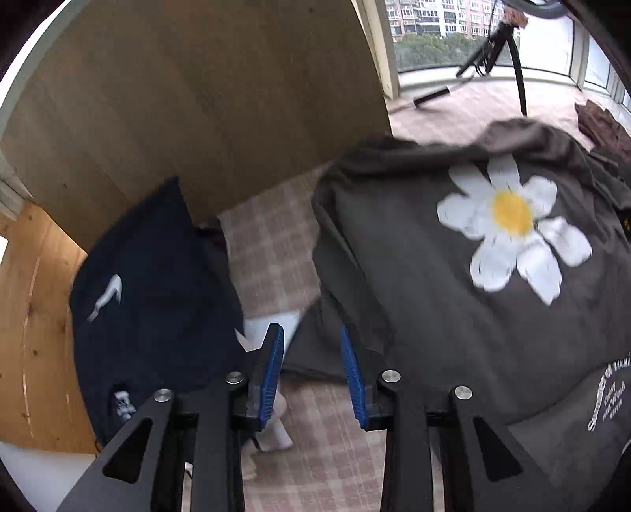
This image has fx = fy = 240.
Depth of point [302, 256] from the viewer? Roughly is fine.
27 centimetres

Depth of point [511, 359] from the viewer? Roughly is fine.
16 centimetres

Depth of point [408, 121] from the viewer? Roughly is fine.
31 centimetres

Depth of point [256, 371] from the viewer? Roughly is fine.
8 centimetres

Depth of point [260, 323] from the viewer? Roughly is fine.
25 centimetres

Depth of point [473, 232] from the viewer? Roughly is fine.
22 centimetres

